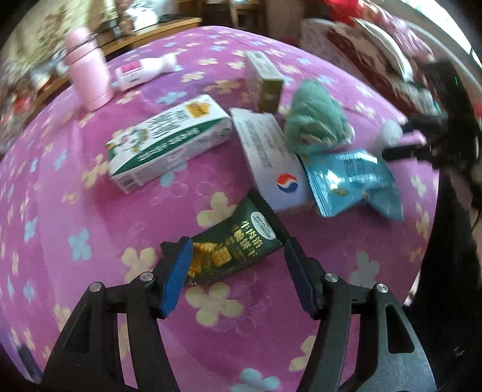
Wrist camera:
Estimate the offset from the camera to the dark green snack packet in cm, expressed along x right, y down, z forward.
(1.0, 2.4, 12.5)

